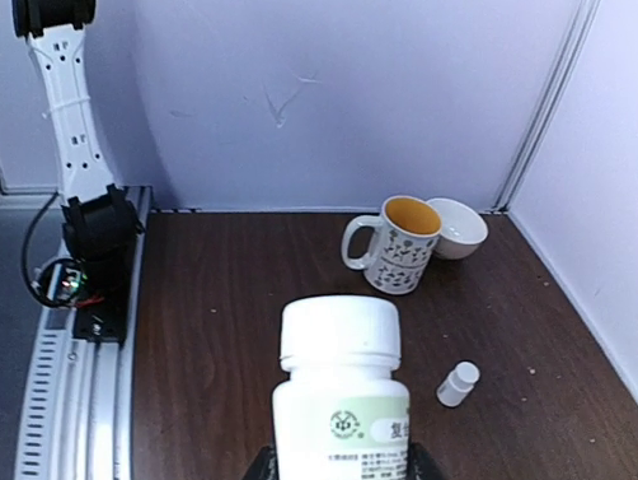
**Question:** what is distance of the spot at pixel x=150, y=357 to the camera
[centimeters]
**Answer:** 47.2

**Question:** Tell which is farther away: the spot at pixel x=266, y=164 or the spot at pixel x=101, y=423.
**Answer:** spot at pixel x=266, y=164

**Question:** Where along the depth axis is the spot at pixel x=575, y=66, counting from the camera in centimeters?
**Answer:** 68.0

